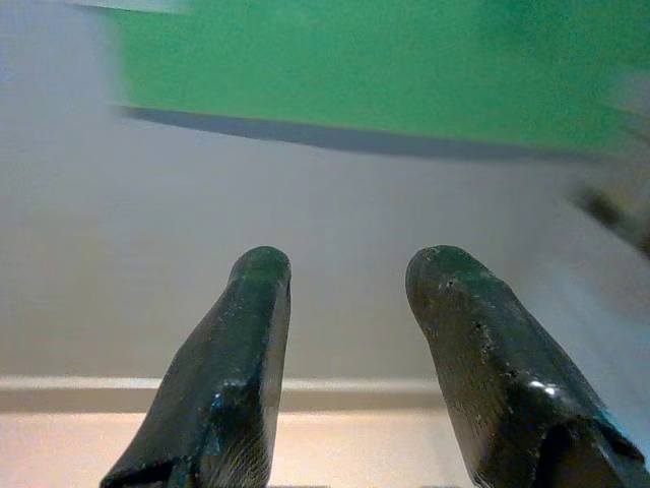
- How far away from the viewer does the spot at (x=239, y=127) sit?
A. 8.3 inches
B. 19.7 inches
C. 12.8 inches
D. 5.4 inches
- B.
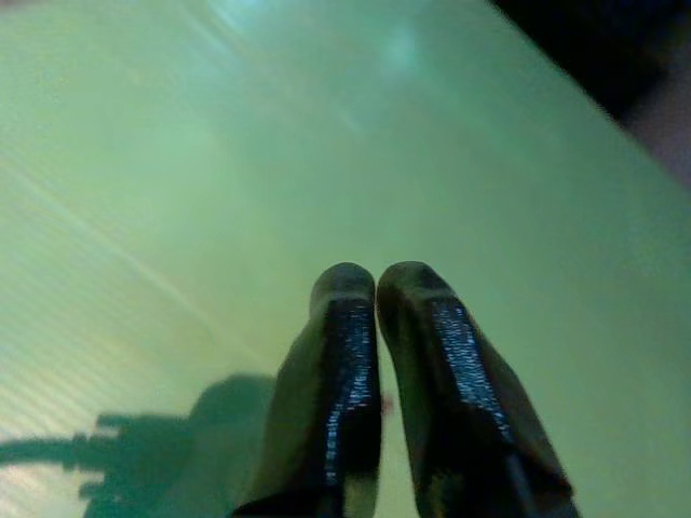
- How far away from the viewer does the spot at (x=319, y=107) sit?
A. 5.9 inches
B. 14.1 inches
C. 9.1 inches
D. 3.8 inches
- C.
